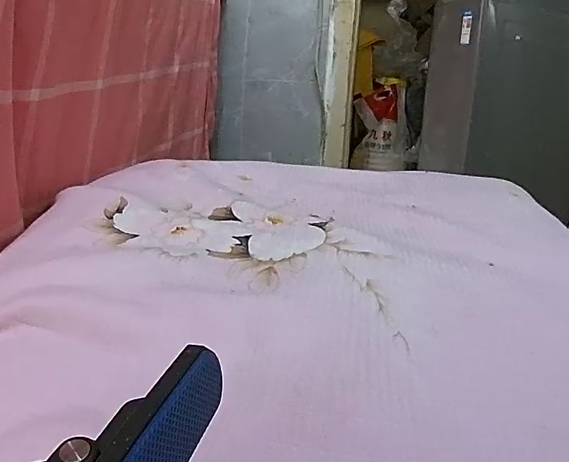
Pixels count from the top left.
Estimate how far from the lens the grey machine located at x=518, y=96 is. around 114.4 cm
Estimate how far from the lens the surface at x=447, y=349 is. around 20.7 cm
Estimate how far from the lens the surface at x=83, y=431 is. around 16.8 cm
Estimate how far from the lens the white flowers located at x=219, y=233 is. around 32.9 cm
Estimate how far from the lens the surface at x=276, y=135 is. around 90.4 cm
